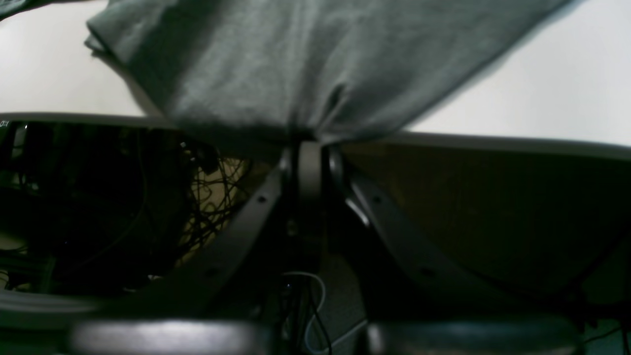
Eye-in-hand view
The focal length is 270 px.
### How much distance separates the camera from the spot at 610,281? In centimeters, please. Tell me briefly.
Looks like 66.7 centimetres.

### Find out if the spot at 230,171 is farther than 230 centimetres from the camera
no

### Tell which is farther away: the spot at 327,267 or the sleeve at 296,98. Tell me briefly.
The more distant is the spot at 327,267.

